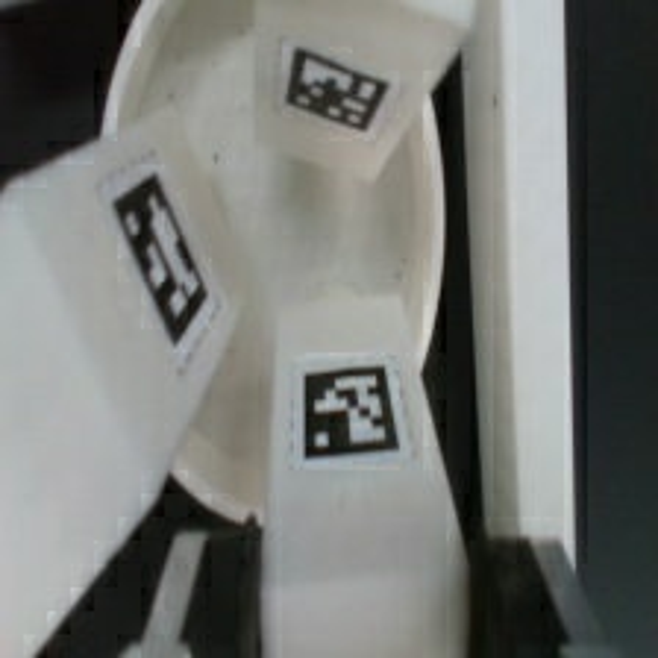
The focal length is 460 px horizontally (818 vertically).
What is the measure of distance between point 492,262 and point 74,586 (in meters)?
0.134

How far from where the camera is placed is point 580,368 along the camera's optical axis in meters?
0.190

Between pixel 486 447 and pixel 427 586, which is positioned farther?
pixel 486 447

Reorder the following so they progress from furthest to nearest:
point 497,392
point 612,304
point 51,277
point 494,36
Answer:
point 612,304 > point 497,392 > point 494,36 > point 51,277

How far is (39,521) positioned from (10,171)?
0.358 feet

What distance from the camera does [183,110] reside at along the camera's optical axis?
14.5cm

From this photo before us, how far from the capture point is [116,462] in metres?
0.072

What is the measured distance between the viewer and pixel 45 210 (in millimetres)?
70

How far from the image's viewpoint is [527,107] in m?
0.141

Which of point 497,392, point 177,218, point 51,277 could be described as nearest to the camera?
point 51,277

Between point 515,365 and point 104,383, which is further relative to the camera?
point 515,365

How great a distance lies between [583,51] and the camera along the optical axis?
0.173m

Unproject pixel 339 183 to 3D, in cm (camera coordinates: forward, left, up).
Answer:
(15.6, -0.2, 2.7)

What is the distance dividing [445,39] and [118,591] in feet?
0.526

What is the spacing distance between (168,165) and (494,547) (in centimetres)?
8.7

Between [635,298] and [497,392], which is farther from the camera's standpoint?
[635,298]

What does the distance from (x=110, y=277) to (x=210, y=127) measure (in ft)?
0.243

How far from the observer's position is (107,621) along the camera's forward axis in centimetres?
17.4

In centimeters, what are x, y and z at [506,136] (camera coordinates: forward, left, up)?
(14.3, -5.3, 3.2)

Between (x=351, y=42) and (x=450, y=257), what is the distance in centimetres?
10.4

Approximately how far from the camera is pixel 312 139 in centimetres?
12.0

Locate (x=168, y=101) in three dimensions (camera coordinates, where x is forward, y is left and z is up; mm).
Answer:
(144, 51, 39)

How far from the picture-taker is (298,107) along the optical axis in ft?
0.351
